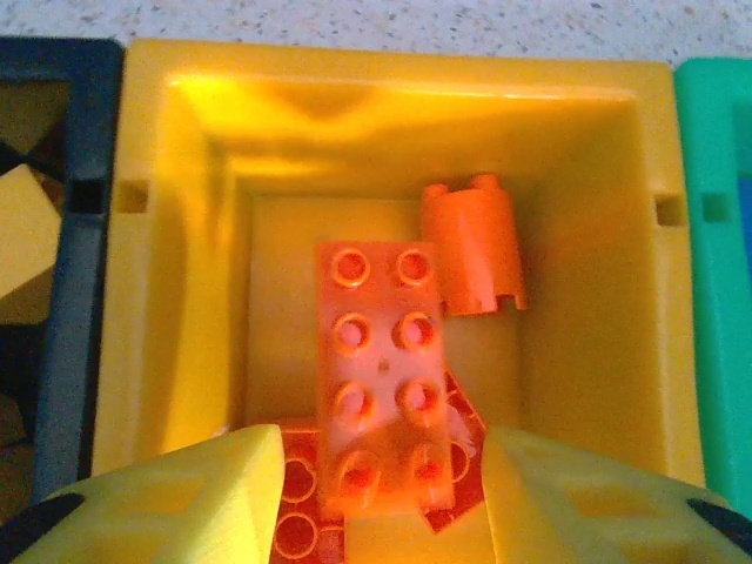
camera fixed. does the black plastic bin at (x=71, y=235) move left or right to get centred horizontally? Answer: Right.
From the camera's view, does the gripper sit left or right of the green plastic bin at (x=717, y=235)? Answer: Left.
